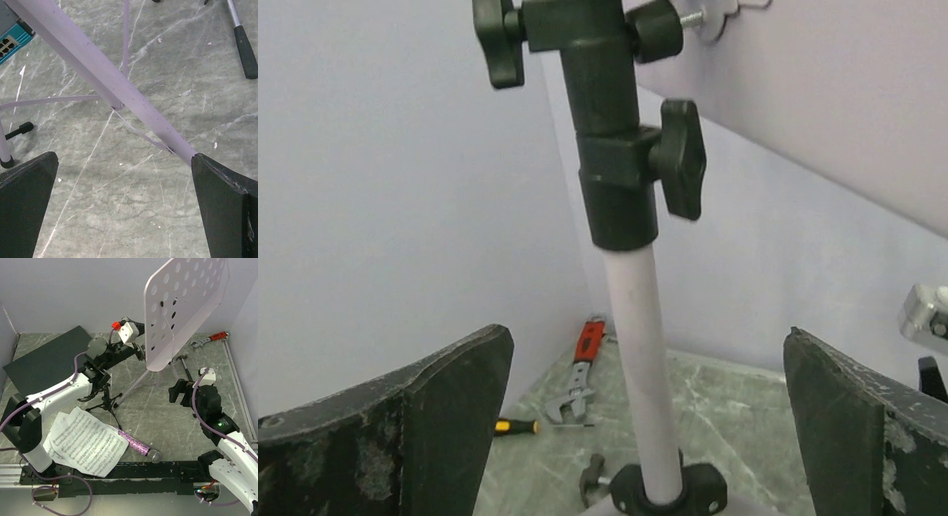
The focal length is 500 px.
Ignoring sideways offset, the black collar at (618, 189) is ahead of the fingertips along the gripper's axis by 41 mm.
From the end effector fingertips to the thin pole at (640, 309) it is 36 mm.
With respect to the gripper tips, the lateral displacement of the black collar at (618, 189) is 10 mm to the left.
